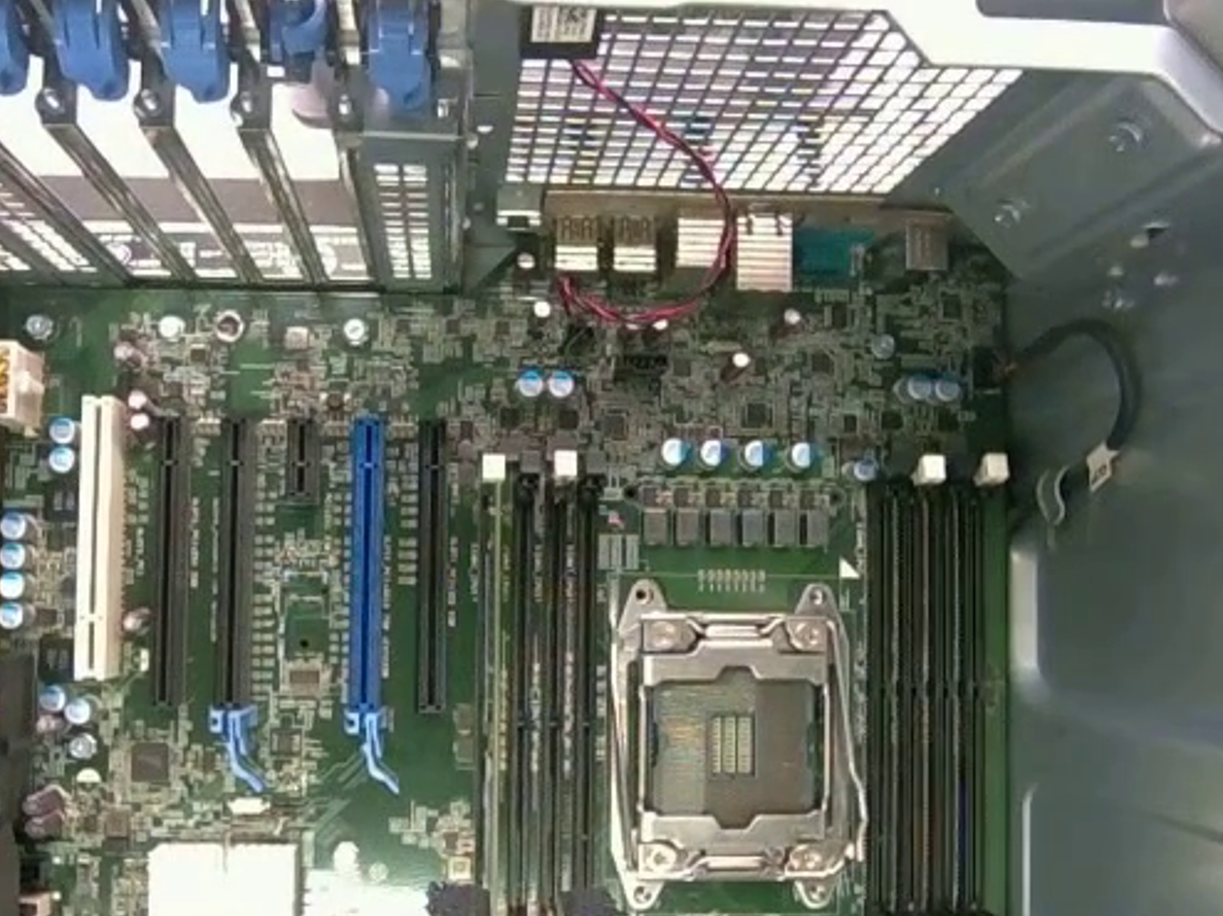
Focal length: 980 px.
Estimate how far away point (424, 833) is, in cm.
31.1
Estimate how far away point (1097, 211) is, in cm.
23.4
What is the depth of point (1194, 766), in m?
0.242
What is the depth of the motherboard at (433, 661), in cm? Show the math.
True span ≈ 31.0 cm
Opposite edges: (41, 664), (1004, 657)
Span in pixels = √((1004 − 41)² + (664 − 657)²) = 963 px
Distance = focal length × true span / span in pixels = 980 × 31.0 / 963 = 31.5 cm
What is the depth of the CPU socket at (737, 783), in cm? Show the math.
True span ≈ 8.3 cm
Opposite edges: (737, 615), (737, 877)
Span in pixels = 877 − 615 = 262 px
Distance = focal length × true span / span in pixels = 980 × 8.3 / 262 = 31.0 cm
